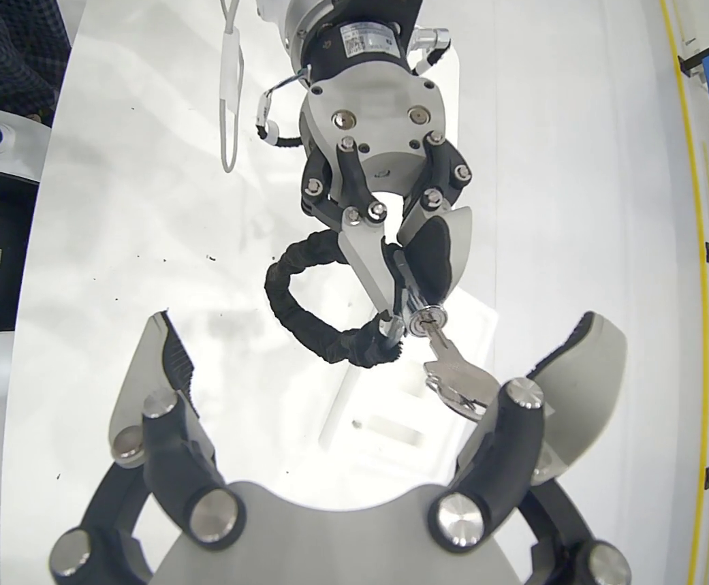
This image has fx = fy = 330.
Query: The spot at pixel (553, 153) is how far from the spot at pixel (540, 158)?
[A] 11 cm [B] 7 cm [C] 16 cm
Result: A
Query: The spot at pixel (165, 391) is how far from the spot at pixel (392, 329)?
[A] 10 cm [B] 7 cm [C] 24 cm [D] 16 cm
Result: A
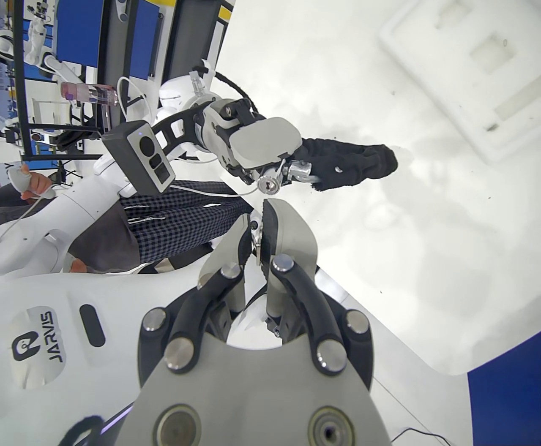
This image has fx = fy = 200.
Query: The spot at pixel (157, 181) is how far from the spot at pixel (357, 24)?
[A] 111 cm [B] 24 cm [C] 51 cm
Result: C
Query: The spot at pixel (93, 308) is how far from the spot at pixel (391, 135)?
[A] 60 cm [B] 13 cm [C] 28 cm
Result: A
